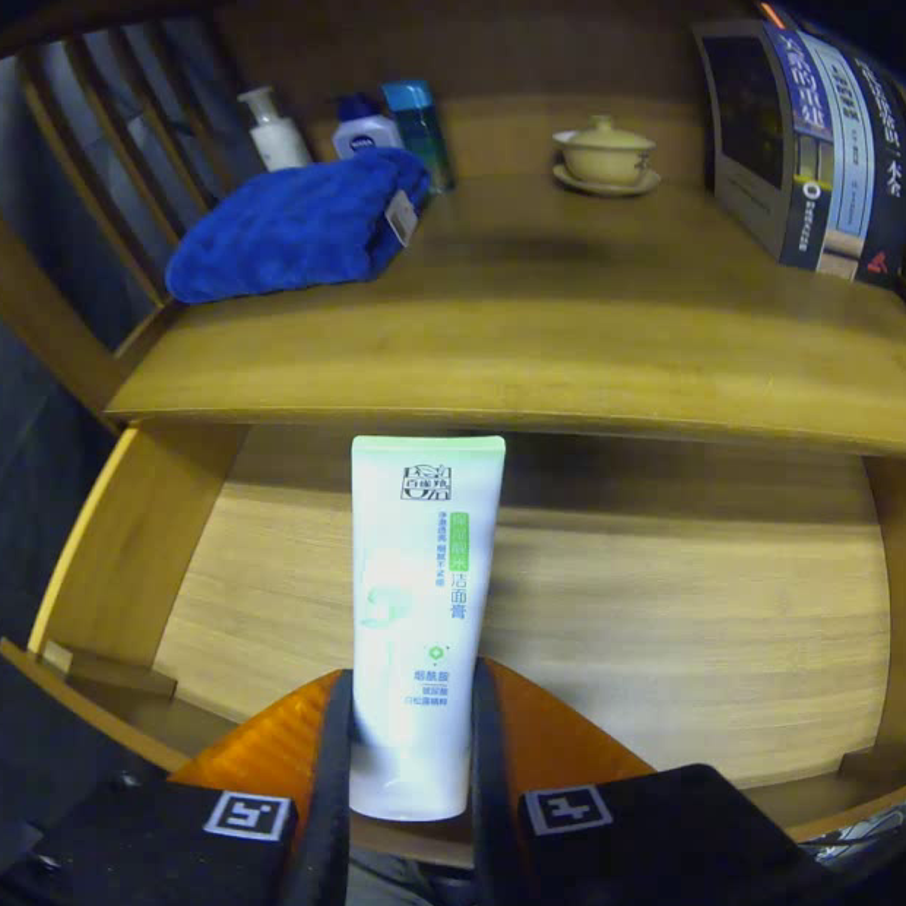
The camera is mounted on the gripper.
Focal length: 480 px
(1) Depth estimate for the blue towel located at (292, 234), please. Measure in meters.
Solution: 0.263 m.
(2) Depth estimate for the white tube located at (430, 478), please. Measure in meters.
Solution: 0.127 m.
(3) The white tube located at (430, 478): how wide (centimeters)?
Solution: 3.3 cm.
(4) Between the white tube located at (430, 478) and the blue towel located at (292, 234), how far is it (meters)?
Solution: 0.243 m.
